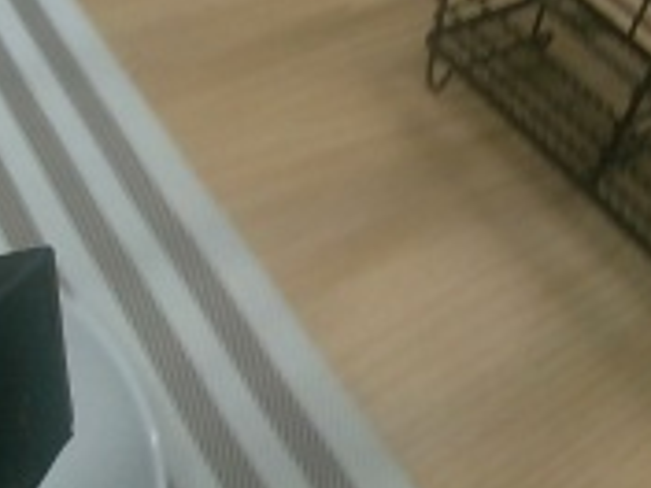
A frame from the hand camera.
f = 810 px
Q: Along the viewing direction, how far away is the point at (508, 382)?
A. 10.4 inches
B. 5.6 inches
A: A. 10.4 inches
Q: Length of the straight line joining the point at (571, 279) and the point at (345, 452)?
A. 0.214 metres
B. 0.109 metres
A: B. 0.109 metres
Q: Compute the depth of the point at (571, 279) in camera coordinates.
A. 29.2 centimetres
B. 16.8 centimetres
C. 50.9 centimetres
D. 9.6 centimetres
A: A. 29.2 centimetres
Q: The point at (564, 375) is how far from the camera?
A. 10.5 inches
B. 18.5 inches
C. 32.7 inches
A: A. 10.5 inches
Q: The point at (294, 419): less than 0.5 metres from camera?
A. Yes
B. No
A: A. Yes
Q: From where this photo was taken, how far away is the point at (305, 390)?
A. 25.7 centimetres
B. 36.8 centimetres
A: A. 25.7 centimetres
